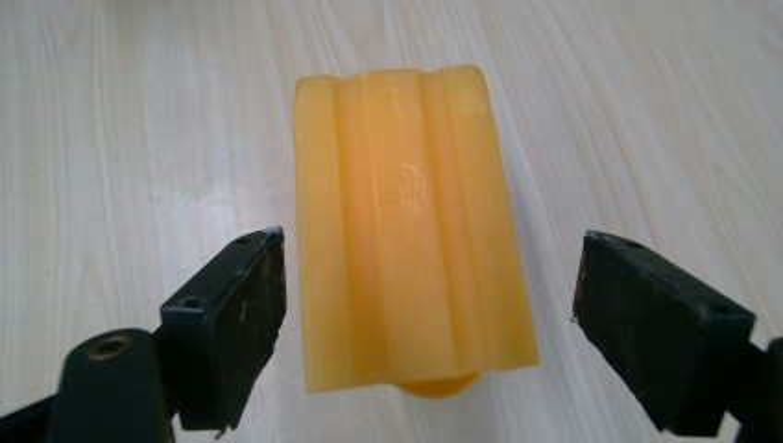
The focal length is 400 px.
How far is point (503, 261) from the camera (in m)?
0.13
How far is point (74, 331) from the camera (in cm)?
20.5
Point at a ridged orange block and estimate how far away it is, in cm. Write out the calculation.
Location: (416, 322)
Edge pixels: (299, 242), (511, 226)
Apparent span = sqrt((511 - 299)^2 + (242 - 226)^2) = 213 px
Physical span: about 6.9 cm
Depth = focal length * physical span / apparent span = 400 * 6.9 / 213 = 13.0 cm
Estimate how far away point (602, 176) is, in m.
0.23
